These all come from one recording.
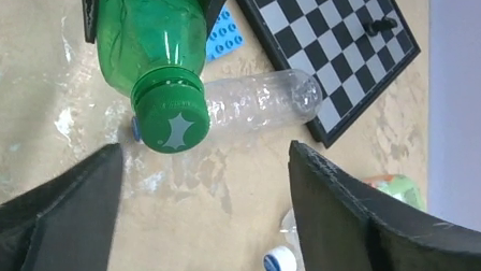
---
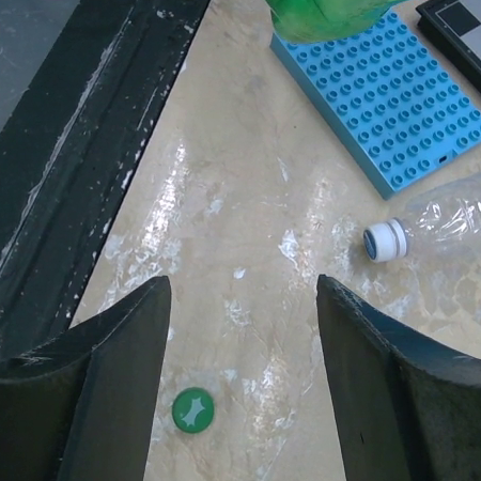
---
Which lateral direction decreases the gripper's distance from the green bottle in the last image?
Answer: Right
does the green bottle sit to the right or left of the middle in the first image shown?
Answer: Left
